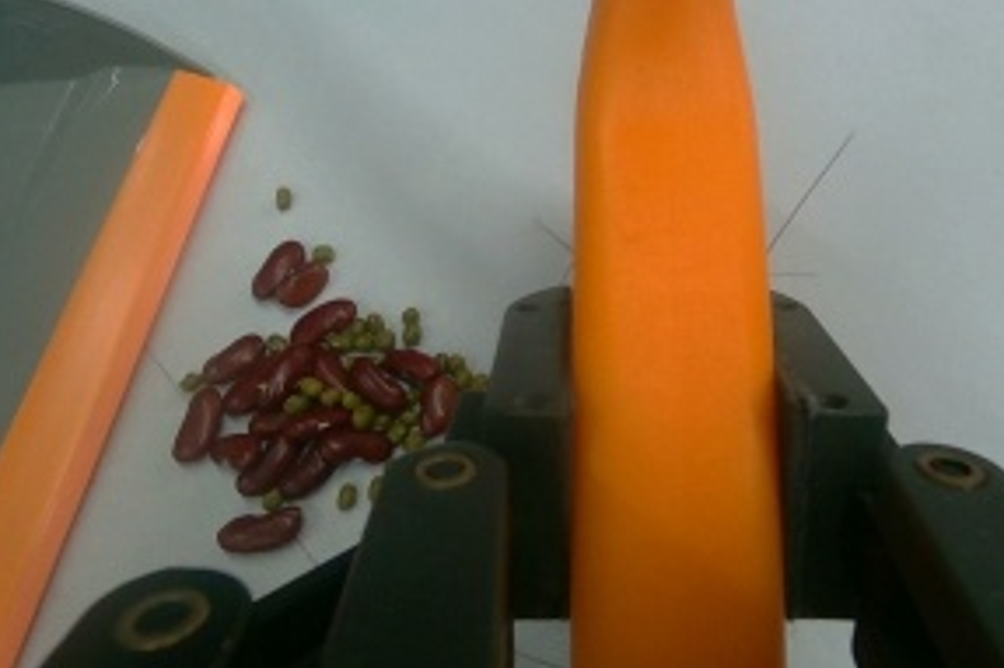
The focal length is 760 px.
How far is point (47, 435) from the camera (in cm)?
16.1
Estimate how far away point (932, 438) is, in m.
0.170
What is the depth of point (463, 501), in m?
0.067
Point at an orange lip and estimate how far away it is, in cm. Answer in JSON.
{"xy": [68, 396], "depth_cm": 16.4}
